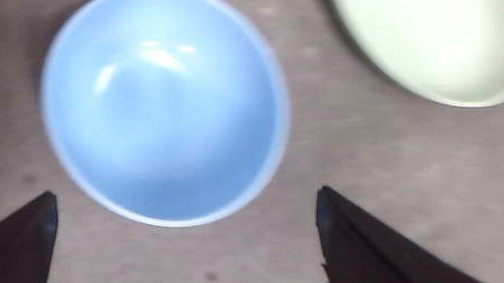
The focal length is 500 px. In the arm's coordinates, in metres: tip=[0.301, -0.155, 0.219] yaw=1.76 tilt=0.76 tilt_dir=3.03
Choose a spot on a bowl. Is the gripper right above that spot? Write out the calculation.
Bowl: pixel (166, 104)
Going straight down, the gripper lands at: (104, 245)
Offset right in the image: about 0.033 m
Offset up in the image: about 0.083 m
Image right, in the arm's axes = (cos(yaw), sin(yaw)) = (cos(1.76), sin(1.76)) = (-0.188, 0.982)
Image up, in the arm's axes = (-sin(yaw), cos(yaw)) = (-0.982, -0.188)
Move = offset right * image right + offset up * image up = 0.033 * (-0.188, 0.982) + 0.083 * (-0.982, -0.188) = (-0.088, 0.017) m
Goal = tip + move = (0.301, -0.155) + (-0.088, 0.017) = (0.213, -0.138) m
Distance to move = sqrt((-0.088)^2 + 0.017^2) = 0.090 m
Lined up (within 0.02 m)? 0.090 >= 0.02, so no
